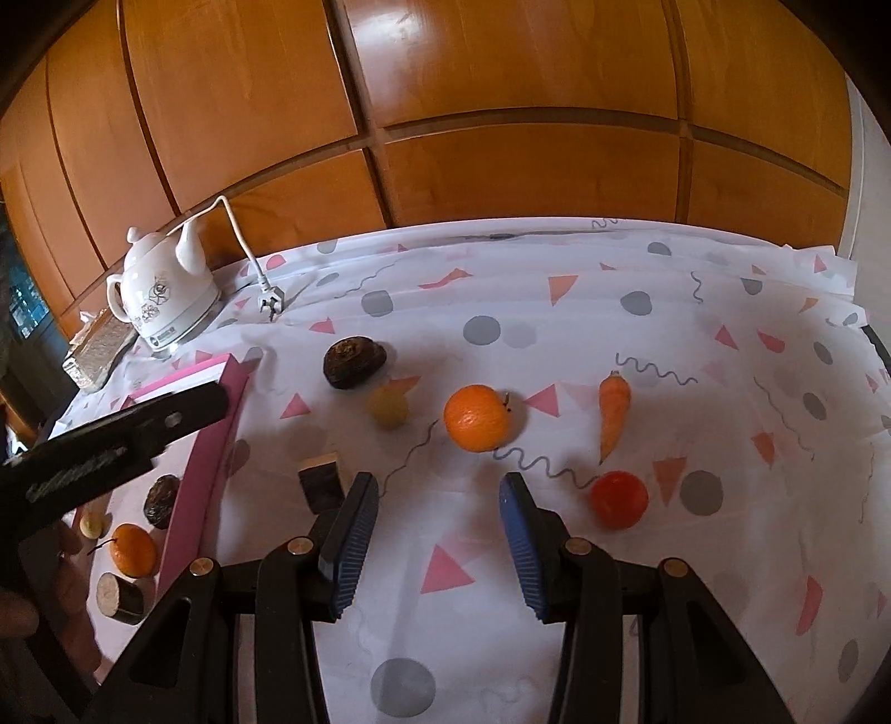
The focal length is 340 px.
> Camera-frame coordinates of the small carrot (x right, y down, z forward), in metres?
[0.108, 0.004, 0.190]
